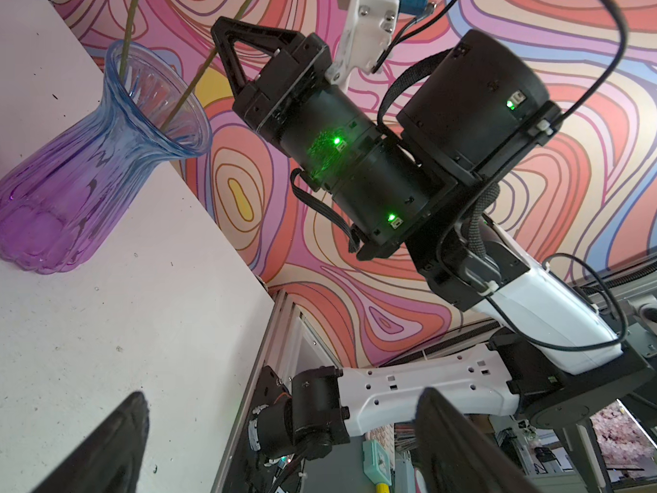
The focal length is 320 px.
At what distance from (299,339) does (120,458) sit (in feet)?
2.112

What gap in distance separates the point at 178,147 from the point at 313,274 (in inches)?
20.14

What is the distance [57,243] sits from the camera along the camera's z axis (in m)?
0.269

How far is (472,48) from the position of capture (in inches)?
7.35

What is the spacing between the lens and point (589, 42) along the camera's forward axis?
20.42 inches

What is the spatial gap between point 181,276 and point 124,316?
0.389 ft

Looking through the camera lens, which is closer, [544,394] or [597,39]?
[544,394]

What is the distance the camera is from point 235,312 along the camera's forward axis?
1.819 ft

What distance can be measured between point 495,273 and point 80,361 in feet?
1.246

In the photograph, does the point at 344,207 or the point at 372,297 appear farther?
the point at 372,297

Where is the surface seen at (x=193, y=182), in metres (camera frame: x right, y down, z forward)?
(-0.293, -0.130, 0.653)

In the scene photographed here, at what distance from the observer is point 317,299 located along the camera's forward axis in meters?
0.749

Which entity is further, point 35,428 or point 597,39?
point 597,39

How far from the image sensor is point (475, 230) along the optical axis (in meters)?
0.240

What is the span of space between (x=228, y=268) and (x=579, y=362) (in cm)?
49.0

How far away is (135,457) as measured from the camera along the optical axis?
0.082 metres

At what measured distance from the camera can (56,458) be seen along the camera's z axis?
0.252 m

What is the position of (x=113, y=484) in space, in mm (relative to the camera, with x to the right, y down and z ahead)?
(-52, 53, 73)

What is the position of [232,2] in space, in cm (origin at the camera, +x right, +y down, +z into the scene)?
(-16.6, -39.2, 51.2)

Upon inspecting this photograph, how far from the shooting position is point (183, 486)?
0.346m

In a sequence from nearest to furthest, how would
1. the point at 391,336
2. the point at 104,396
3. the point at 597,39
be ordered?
the point at 104,396, the point at 597,39, the point at 391,336

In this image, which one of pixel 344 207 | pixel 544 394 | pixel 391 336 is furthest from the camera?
pixel 391 336

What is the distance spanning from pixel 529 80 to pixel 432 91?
0.046 m
